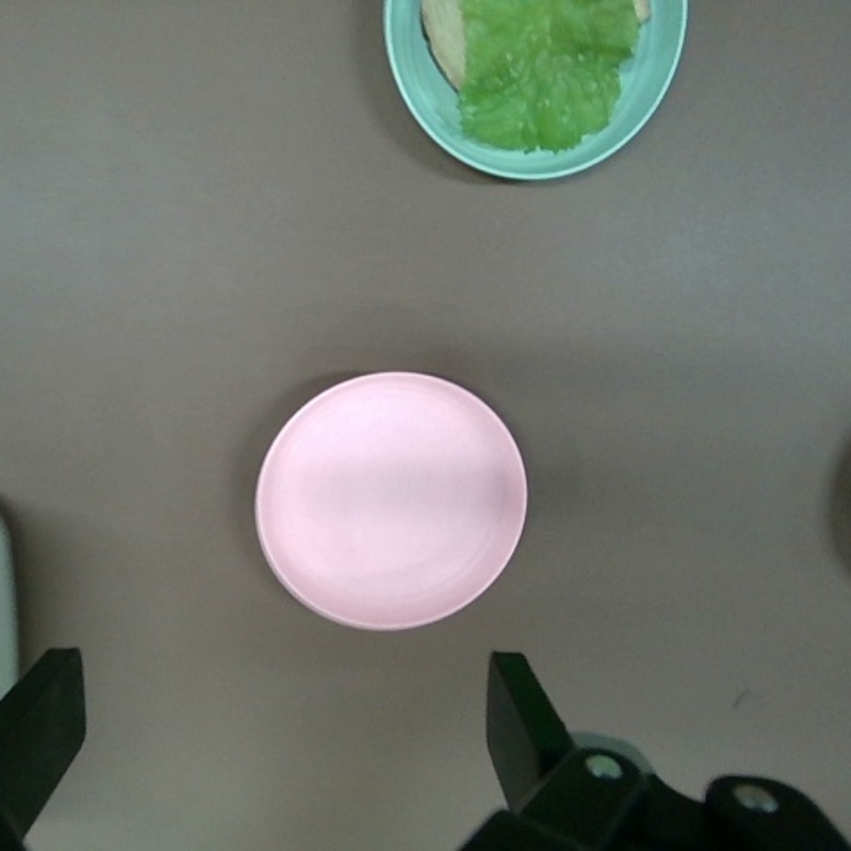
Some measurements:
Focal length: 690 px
From this photo, how wide is the pink plate at (390, 495)? I'd put it at 20.0 cm.
I'd like to know the distance between the light blue plate at (426, 93) and the pink plate at (390, 495). Best guess: 28.3 cm.
I'd like the distance from the camera to the pink plate at (390, 495). About 52.3 cm.
Looking at this photo, what's the depth of the light blue plate at (426, 93)? Somewhere near 45.5 cm.
